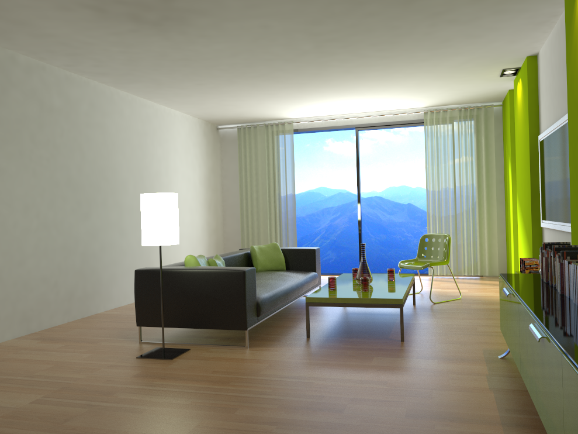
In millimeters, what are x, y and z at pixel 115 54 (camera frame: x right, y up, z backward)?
(-1668, 1559, -4986)

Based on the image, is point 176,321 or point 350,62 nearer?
point 176,321

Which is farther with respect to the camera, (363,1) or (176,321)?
(176,321)

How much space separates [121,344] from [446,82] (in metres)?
4.85

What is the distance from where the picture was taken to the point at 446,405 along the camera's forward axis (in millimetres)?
2786

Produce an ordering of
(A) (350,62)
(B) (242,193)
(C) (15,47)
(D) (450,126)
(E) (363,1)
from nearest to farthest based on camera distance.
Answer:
(E) (363,1) → (C) (15,47) → (A) (350,62) → (D) (450,126) → (B) (242,193)

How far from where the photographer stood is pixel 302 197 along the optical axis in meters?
14.7

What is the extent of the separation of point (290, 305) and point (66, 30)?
358 centimetres

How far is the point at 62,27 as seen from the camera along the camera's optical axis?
13.9 feet

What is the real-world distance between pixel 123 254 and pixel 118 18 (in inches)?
122

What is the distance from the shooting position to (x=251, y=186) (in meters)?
8.92

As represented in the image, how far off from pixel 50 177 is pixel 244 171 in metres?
4.07

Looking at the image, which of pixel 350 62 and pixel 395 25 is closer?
pixel 395 25

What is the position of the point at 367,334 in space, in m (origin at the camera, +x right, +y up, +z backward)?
(0.68, -1.01, -4.44)

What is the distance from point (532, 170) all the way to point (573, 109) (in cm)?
200

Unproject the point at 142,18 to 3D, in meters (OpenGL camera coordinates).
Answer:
(-1.16, 1.57, -4.10)

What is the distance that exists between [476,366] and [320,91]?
14.1 feet

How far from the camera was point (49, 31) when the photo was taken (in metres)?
4.33

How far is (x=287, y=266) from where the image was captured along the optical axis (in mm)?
6416

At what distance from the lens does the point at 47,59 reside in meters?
5.07

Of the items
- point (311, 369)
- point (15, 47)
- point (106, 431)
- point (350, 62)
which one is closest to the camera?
point (106, 431)

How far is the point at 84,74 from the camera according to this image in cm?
564

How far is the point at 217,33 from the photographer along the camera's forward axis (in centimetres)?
449
